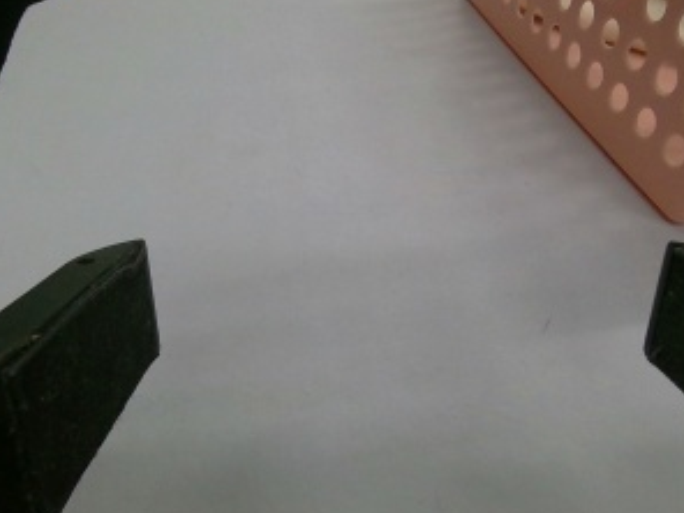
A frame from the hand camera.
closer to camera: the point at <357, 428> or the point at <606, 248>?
The point at <357, 428>.
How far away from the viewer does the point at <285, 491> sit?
10.9 cm.
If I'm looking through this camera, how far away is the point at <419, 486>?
10.9 cm.
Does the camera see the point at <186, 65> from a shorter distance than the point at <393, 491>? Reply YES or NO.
NO.
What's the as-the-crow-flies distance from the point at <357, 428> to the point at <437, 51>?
18.5 cm.
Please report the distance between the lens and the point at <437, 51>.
23.4 cm.
